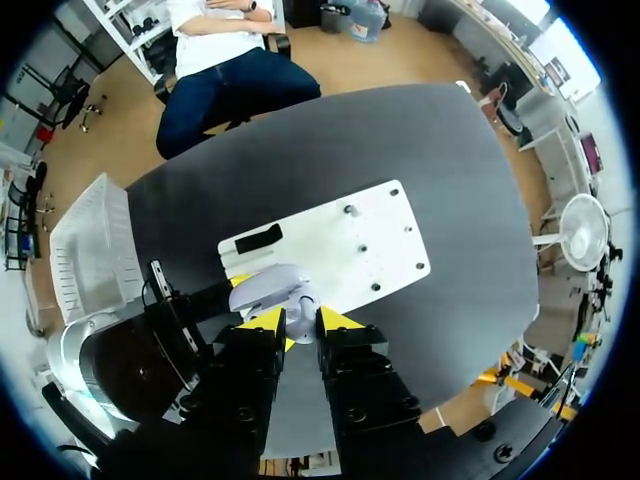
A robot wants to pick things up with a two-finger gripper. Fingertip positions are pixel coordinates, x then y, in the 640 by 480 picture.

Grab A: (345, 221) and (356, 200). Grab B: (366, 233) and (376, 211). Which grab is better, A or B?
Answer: A

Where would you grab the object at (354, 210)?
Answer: [[348, 221], [355, 201]]

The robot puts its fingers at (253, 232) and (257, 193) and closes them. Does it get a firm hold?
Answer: No

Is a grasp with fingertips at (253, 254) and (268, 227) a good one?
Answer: No

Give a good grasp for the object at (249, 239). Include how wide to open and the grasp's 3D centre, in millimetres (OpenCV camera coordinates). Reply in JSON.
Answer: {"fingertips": [[255, 227], [266, 255]], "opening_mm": 43, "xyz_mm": [-66, 11, 293]}

